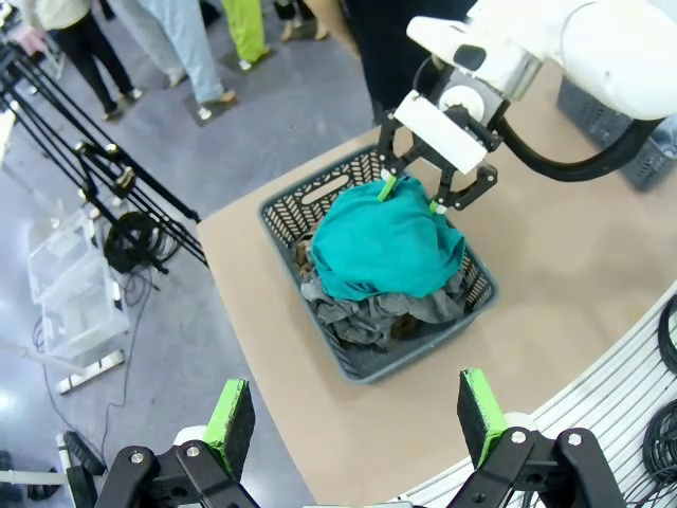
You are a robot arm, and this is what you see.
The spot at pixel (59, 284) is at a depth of 169.5 centimetres.
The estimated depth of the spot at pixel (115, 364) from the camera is 156.6 centimetres.
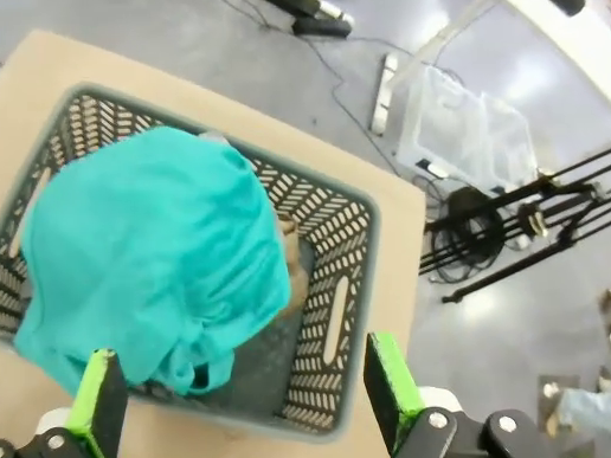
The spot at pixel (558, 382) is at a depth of 174.6 centimetres.
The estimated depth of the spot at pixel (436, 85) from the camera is 190.5 centimetres.
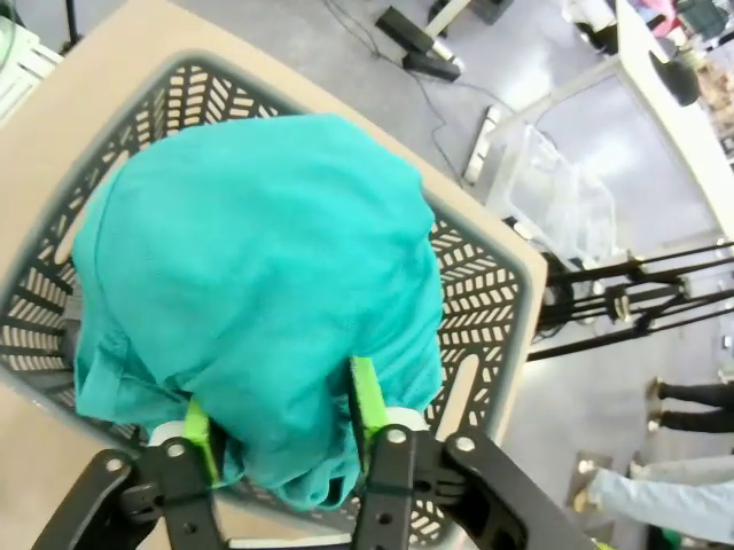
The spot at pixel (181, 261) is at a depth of 10.5 centimetres.
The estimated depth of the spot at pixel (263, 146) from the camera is 12.6 centimetres.
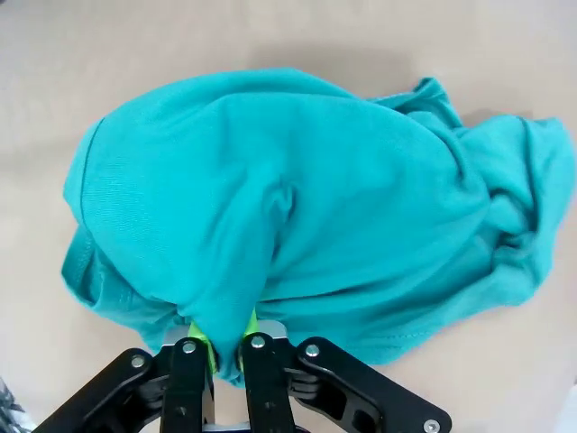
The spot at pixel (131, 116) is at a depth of 11.2 centimetres.
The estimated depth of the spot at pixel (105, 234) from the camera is 10.9 centimetres.
